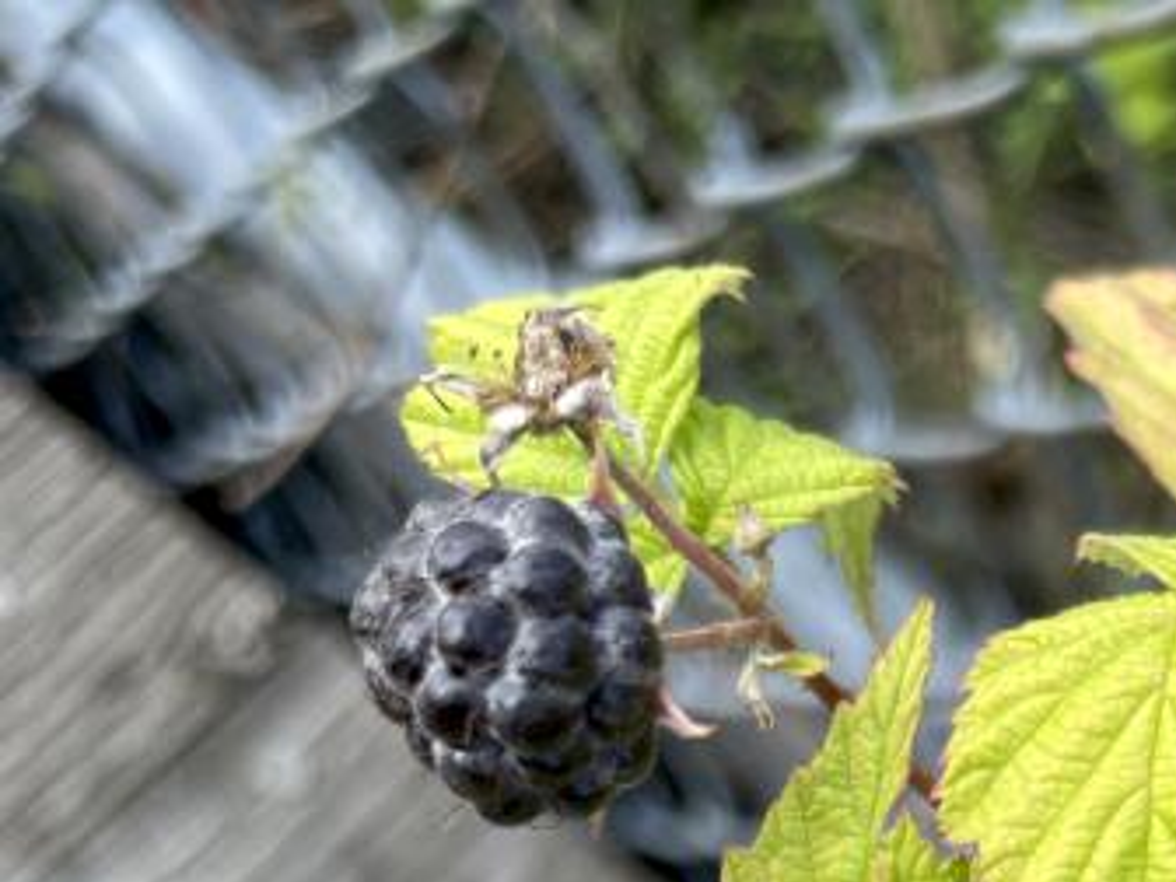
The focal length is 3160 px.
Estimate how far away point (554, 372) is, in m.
0.133
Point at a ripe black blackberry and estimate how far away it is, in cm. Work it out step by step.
Position in the image: (516, 652)
Opposite edges: (435, 502), (596, 806)
Apparent span = sqrt((596 - 435)**2 + (806 - 502)**2) = 344 px
Actual span ~ 1.5 cm
Distance = focal length * actual span / apparent span = 3160 * 1.5 / 344 = 13.8 cm
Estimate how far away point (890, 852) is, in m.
0.143
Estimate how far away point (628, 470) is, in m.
0.137
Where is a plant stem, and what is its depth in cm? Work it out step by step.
Position in the image: (736, 593)
Opposite edges: (610, 456), (932, 803)
Apparent span = sqrt((932 - 610)**2 + (803 - 456)**2) = 473 px
Actual span ~ 2.1 cm
Distance = focal length * actual span / apparent span = 3160 * 2.1 / 473 = 14.0 cm
